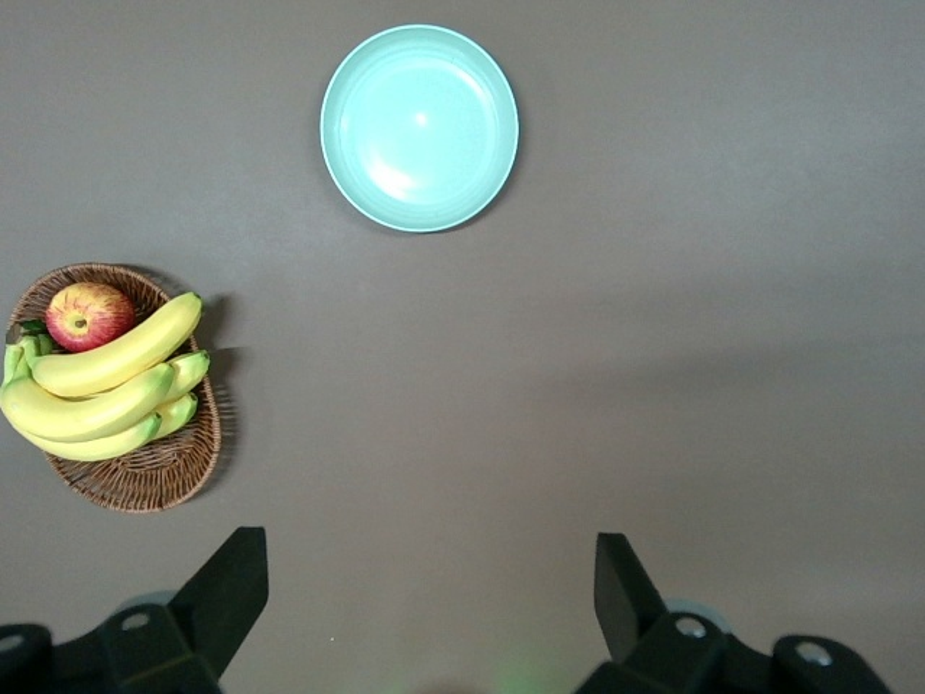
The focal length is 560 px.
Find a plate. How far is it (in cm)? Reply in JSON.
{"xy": [419, 109], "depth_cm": 57.2}
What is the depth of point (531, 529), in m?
0.658
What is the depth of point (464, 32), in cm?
56.4
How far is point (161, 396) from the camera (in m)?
0.555
